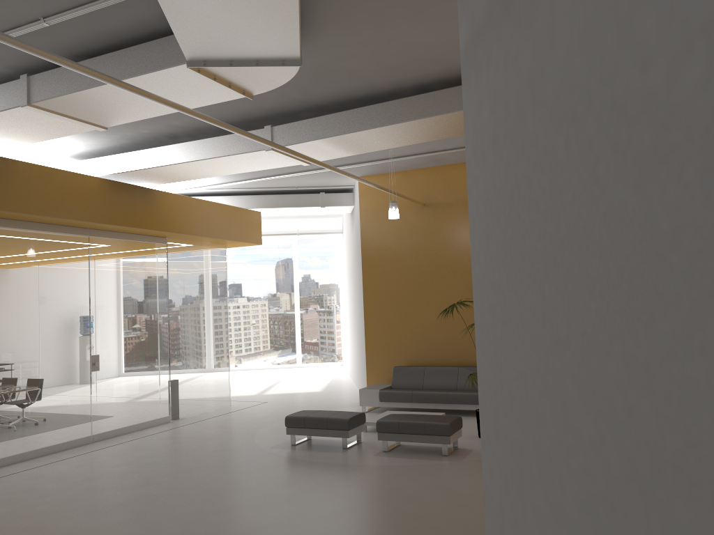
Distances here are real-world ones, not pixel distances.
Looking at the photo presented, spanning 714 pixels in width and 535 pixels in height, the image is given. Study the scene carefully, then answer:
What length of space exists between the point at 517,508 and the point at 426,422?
4356mm

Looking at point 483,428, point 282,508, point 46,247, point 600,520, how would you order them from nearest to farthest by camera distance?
point 600,520, point 483,428, point 282,508, point 46,247

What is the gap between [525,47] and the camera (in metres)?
3.10

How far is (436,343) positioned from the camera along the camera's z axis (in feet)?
38.0

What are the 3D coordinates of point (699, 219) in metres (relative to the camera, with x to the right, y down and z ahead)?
(0.99, -0.14, 1.79)

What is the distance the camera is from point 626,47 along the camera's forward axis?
2154 millimetres

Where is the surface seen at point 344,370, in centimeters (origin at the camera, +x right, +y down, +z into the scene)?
(-39, 310, 1849)

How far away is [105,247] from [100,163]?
53.4 inches

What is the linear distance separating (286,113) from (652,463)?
6987 millimetres

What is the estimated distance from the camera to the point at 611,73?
226cm

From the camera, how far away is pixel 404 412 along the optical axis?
10.1 meters

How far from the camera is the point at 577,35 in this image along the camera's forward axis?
252cm

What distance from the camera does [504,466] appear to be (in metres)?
3.68

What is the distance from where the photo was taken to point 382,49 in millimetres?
6296

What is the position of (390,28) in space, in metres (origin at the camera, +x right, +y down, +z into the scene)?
(0.32, -2.25, 5.83)

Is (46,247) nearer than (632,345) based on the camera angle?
No

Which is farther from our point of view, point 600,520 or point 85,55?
point 85,55

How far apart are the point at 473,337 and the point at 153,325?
569cm

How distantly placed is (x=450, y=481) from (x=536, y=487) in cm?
361

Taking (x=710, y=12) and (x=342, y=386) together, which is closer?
(x=710, y=12)

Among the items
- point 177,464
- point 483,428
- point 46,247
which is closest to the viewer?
point 483,428

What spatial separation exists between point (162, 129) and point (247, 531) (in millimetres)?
5696

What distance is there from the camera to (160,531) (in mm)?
5444
